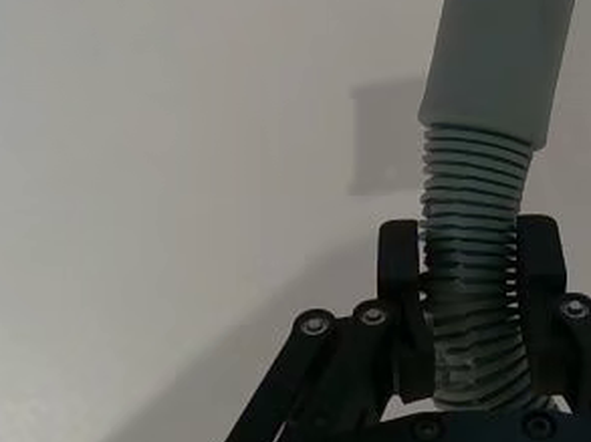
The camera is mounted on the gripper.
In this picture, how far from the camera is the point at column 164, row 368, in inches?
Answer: The depth is 8.6 inches.
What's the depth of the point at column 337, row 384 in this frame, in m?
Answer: About 0.143 metres.
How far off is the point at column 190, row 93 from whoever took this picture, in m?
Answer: It's 0.216 metres away.
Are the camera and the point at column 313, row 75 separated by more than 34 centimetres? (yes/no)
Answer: no
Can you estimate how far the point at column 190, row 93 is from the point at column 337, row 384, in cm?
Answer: It's about 10.3 centimetres.
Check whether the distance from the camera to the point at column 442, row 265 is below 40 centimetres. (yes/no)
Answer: yes
